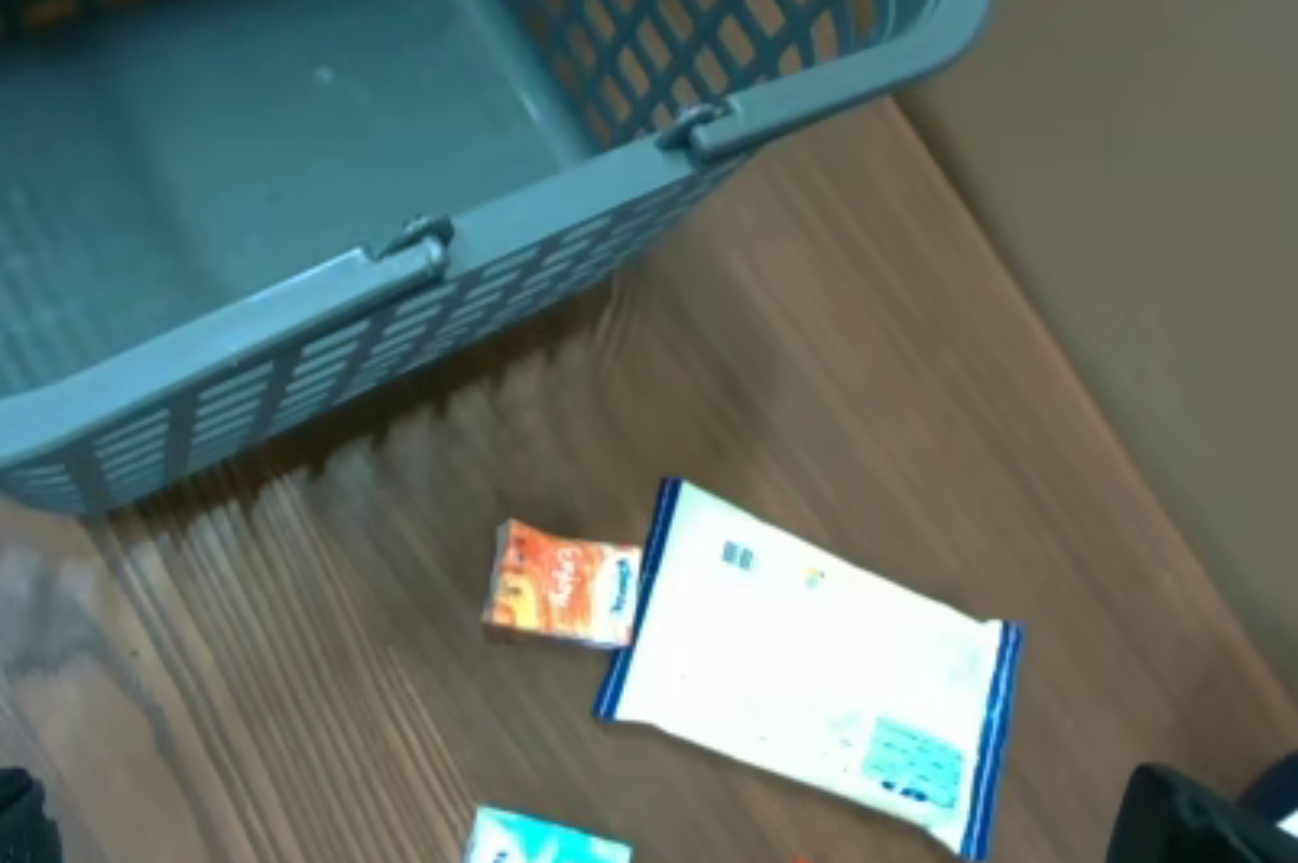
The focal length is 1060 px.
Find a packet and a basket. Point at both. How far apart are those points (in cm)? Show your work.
Packet: at (566, 579), depth: about 53.1 cm
Basket: at (69, 157), depth: about 50.8 cm
Gap in the image plane: about 31.7 cm
Depth gap = 53.1 - 50.8 = 2.3 cm
Total distance = sqrt(gap in the image plane^2 + depth gap^2) = sqrt(31.7^2 + 2.3^2) = 31.8 cm
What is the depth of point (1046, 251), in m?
0.715
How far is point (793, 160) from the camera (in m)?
0.702
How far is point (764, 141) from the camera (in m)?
0.332
